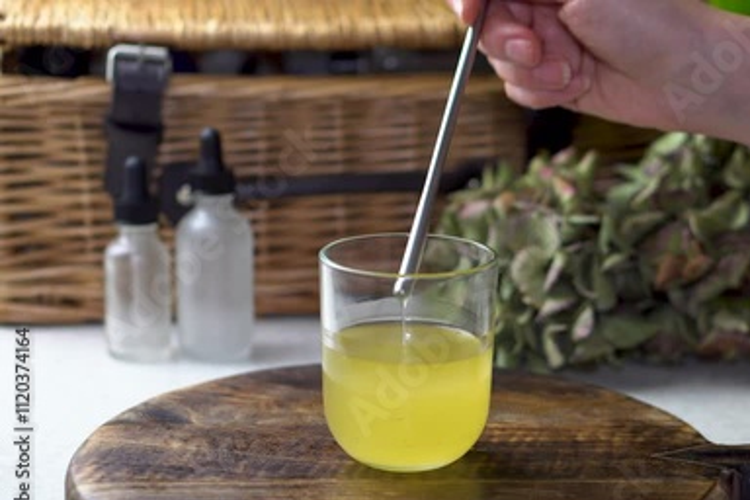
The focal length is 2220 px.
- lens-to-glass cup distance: 966 mm
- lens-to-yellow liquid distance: 959 mm
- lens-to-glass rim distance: 957 mm
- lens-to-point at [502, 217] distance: 1190 mm
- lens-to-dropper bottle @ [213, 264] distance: 1215 mm
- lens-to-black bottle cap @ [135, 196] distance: 1185 mm
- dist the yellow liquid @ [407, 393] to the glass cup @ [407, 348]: 20 mm
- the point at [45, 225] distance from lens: 1257 mm
